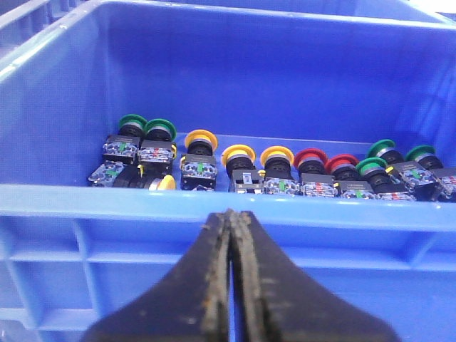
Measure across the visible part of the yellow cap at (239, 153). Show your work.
Real size ≈ 3.7 cm
Edge pixels: (222, 156), (254, 151)
Apparent size = sqrt((254 - 222)^2 + (156 - 151)^2) = 32 px
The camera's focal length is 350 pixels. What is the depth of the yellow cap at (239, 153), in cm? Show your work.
Depth = focal length * real size / apparent size = 350 * 3.7 / 32 = 40.5 cm
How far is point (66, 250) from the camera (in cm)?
13.8
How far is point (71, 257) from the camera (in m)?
0.137
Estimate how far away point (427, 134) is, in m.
0.455
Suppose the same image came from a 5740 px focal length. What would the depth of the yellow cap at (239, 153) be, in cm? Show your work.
Depth = focal length * real size / apparent size = 5740 * 3.7 / 32 = 663.7 cm
